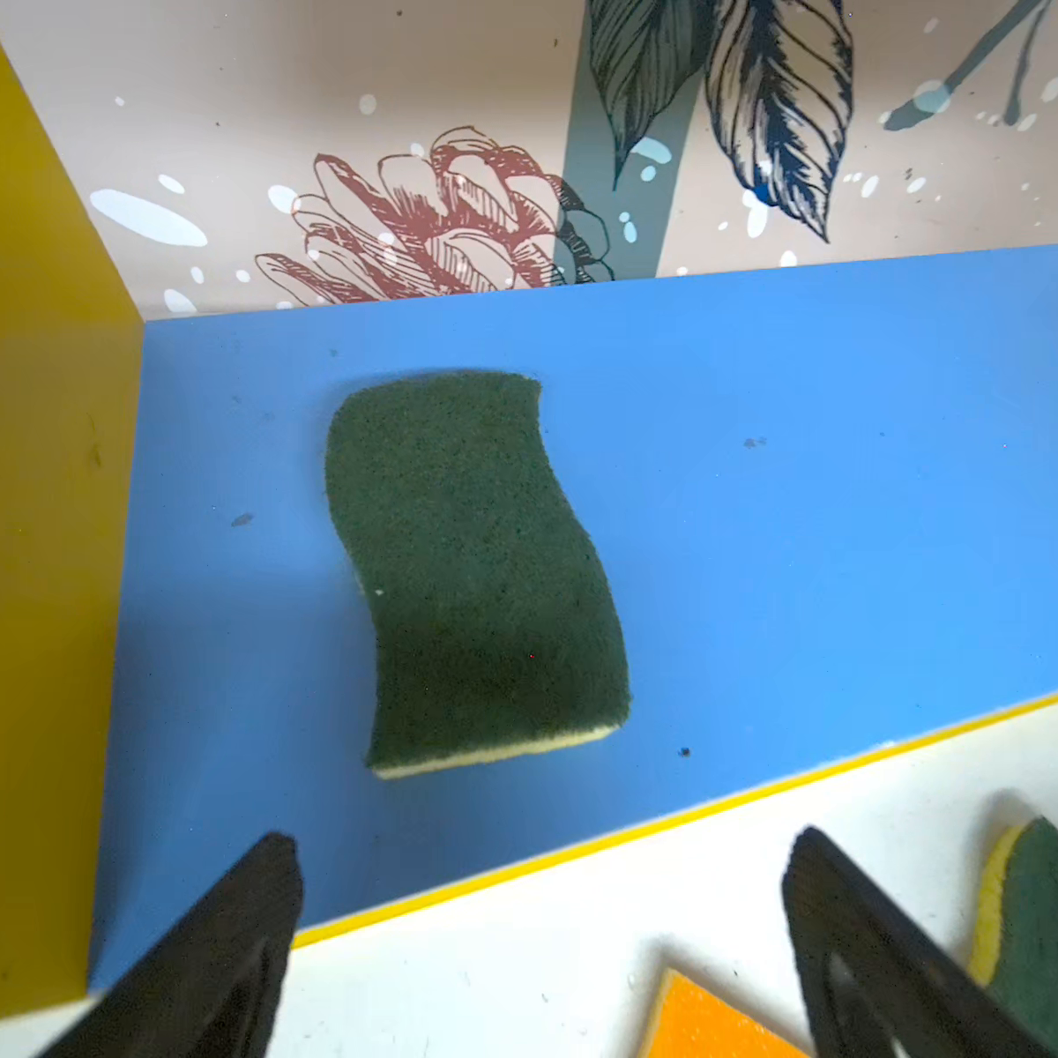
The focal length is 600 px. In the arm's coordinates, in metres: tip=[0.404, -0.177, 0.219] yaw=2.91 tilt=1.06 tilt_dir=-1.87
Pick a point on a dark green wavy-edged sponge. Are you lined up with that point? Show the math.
Dark green wavy-edged sponge: at (502, 670)
Where the gripper would land, going straight down: (474, 913)
Gap right in the image ~ -0.002 m
Gap up in the image ~ 0.045 m
Image right, in the arm's axes = (cos(yaw), sin(yaw)) = (cos(2.91), sin(2.91)) = (-0.973, 0.230)
Image up, in the arm's axes = (-sin(yaw), cos(yaw)) = (-0.230, -0.973)
Move = gap right * image right + gap up * image up = -0.002 * (-0.973, 0.230) + 0.045 * (-0.230, -0.973) = (-0.008, -0.044) m
Goal = tip + move = (0.404, -0.177) + (-0.008, -0.044) = (0.396, -0.221) m
Length of the move = sqrt((-0.008)**2 + (-0.044)**2) = 0.045 m
Lined up (within 0.02 m)? 0.045 >= 0.02, so no
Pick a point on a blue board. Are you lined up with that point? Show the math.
Blue board: at (932, 487)
Where the gripper would land, going straight down: (474, 913)
Gap right in the image ~ 0.164 m
Gap up in the image ~ 0.126 m
Image right, in the arm's axes = (cos(yaw), sin(yaw)) = (cos(2.91), sin(2.91)) = (-0.973, 0.230)
Image up, in the arm's axes = (-sin(yaw), cos(yaw)) = (-0.230, -0.973)
Move = gap right * image right + gap up * image up = 0.164 * (-0.973, 0.230) + 0.126 * (-0.230, -0.973) = (-0.189, -0.085) m
Goal = tip + move = (0.404, -0.177) + (-0.189, -0.085) = (0.215, -0.262) m
Length of the move = sqrt((-0.189)**2 + (-0.085)**2) = 0.207 m
Lined up (within 0.02 m)? 0.207 >= 0.02, so no
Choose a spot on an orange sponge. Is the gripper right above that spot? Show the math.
Orange sponge: at (696, 1026)
Where the gripper would land, going straight down: (474, 913)
Gap right in the image ~ 0.090 m
Gap up in the image ~ -0.037 m
Image right, in the arm's axes = (cos(yaw), sin(yaw)) = (cos(2.91), sin(2.91)) = (-0.973, 0.230)
Image up, in the arm's axes = (-sin(yaw), cos(yaw)) = (-0.230, -0.973)
Move = gap right * image right + gap up * image up = 0.090 * (-0.973, 0.230) + (-0.037) * (-0.230, -0.973) = (-0.079, 0.057) m
Goal = tip + move = (0.404, -0.177) + (-0.079, 0.057) = (0.325, -0.120) m
Length of the move = sqrt((-0.079)**2 + 0.057**2) = 0.097 m
Lined up (within 0.02 m)? 0.097 >= 0.02, so no
